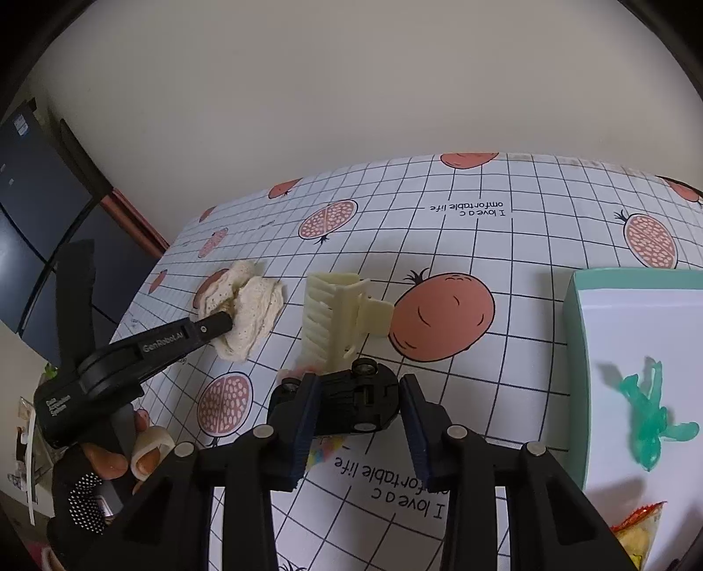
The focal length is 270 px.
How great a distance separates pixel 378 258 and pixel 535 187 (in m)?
0.165

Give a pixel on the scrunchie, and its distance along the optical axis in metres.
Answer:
(251, 308), 0.215 metres

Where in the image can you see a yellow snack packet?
(637, 527)

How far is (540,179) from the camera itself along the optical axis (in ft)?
0.628

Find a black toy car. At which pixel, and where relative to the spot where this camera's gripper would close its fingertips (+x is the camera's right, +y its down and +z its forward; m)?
[347, 404], offset (-0.005, 0.006, -0.013)

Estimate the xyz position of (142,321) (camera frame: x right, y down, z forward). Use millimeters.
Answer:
(-413, 21, 403)

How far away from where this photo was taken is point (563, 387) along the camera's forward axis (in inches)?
4.24

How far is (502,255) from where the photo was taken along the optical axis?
0.554ft

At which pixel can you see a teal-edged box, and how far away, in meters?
[576,352], 0.099 meters

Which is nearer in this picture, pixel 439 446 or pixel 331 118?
pixel 439 446

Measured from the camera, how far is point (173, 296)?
378mm

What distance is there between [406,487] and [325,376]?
0.073 m

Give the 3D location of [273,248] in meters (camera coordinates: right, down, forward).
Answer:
(-0.096, -0.073, 0.301)

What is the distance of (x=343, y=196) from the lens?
0.996 ft

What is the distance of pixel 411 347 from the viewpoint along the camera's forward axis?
0.162 m

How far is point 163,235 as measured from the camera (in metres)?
1.174

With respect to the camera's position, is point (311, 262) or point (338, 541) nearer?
point (338, 541)

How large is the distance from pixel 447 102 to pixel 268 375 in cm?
35.0

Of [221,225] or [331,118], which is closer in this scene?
[331,118]

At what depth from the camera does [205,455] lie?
0.064 m

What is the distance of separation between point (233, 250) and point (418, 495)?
36.8 centimetres
